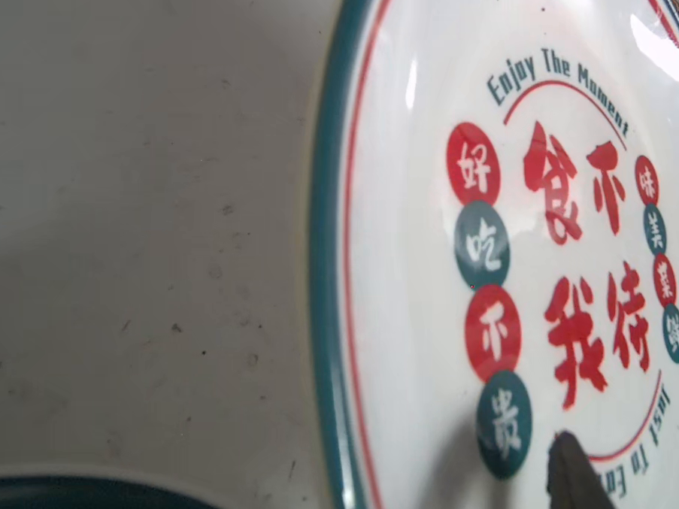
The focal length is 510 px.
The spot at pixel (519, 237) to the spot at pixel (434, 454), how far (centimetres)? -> 5.0 centimetres
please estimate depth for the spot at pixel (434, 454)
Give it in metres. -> 0.082 metres
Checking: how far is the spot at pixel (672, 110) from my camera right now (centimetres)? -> 16.1 centimetres
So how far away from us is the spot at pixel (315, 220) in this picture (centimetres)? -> 6.6 centimetres
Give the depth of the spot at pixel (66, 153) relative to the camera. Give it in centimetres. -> 17.2 centimetres
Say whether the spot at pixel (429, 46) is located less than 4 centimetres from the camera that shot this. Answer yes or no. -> no
